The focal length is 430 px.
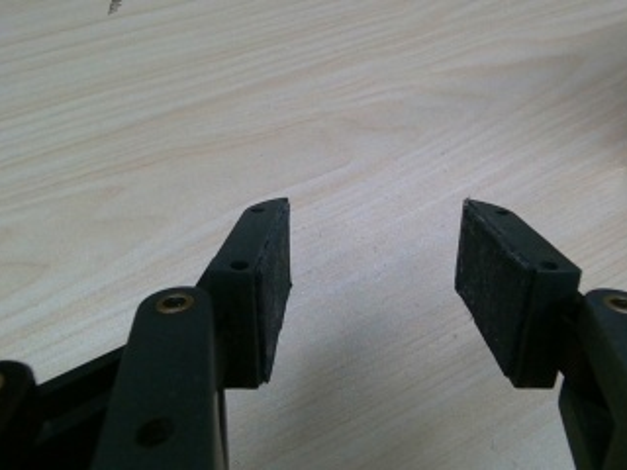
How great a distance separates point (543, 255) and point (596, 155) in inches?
4.57

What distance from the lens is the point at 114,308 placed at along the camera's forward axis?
14.2cm

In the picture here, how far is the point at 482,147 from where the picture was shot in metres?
0.167

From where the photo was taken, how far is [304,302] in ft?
0.455

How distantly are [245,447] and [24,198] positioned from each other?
124mm

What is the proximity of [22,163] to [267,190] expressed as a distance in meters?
0.098

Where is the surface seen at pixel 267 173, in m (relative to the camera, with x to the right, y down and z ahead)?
(-0.017, -0.024, 0.167)

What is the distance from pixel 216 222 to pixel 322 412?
0.075 m

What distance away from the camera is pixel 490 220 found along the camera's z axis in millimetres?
93

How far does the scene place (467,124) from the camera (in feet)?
0.572

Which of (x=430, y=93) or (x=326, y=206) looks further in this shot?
(x=430, y=93)

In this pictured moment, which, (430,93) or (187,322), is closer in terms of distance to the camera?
(187,322)

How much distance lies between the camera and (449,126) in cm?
17.4

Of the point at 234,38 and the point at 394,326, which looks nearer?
the point at 394,326

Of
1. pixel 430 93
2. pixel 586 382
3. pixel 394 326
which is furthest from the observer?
pixel 430 93

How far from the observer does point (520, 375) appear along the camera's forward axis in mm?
80

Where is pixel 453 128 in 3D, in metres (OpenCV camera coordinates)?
(0.059, -0.045, 0.173)

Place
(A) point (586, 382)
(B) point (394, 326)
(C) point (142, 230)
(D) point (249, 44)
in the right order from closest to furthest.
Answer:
(A) point (586, 382)
(B) point (394, 326)
(C) point (142, 230)
(D) point (249, 44)

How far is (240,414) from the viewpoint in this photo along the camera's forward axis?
0.122m

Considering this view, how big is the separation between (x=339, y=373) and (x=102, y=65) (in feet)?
0.580

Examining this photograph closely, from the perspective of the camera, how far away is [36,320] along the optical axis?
0.141 m

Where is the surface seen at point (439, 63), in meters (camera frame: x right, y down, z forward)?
(0.059, -0.080, 0.194)

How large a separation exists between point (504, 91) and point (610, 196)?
0.065 meters
